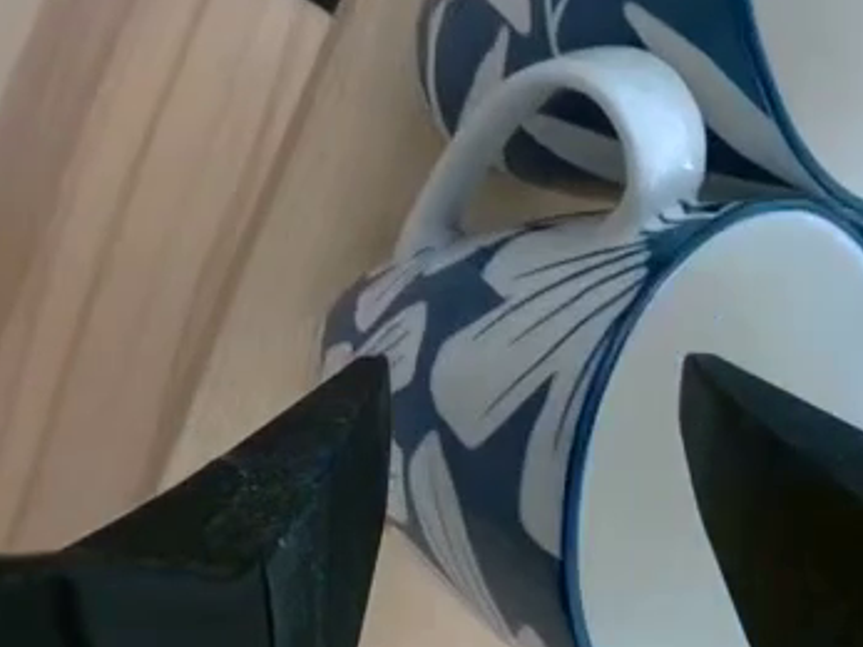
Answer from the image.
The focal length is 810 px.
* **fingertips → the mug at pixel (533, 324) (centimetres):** 1.4
